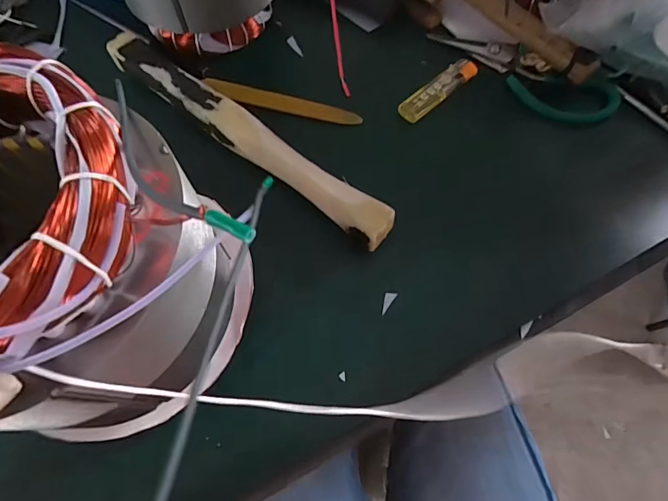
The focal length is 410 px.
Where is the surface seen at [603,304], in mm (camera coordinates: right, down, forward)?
(770, 156, 1190)

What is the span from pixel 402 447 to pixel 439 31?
481 mm

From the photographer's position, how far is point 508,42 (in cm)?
40.2

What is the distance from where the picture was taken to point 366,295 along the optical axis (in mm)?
319

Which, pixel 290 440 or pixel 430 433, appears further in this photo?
pixel 430 433

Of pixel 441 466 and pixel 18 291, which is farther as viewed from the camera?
pixel 441 466

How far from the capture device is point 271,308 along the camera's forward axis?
11.97 inches

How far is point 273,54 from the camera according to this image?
1.397 ft

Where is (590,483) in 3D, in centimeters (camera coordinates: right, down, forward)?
(61.5, 56.2, 99.7)

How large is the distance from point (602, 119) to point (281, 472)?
398 mm

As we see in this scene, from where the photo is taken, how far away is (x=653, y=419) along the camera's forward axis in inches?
43.72

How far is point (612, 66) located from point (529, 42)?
0.262 feet

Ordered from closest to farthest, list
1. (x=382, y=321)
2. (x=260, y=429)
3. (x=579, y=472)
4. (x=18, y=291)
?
(x=18, y=291) < (x=260, y=429) < (x=382, y=321) < (x=579, y=472)

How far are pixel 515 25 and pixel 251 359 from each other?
38.8cm

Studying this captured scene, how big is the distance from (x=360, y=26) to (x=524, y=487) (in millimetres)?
519

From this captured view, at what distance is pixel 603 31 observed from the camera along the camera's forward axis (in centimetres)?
37.5

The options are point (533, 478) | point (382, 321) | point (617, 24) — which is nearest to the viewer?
point (382, 321)

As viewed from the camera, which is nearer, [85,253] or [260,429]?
[85,253]

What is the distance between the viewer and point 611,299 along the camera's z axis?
1.19 meters

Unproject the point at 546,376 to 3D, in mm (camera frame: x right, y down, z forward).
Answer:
(552, 328, 1079)

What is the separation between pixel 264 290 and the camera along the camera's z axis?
1.008 feet

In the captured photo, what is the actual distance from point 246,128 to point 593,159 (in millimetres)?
309

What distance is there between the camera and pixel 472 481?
45.4 centimetres
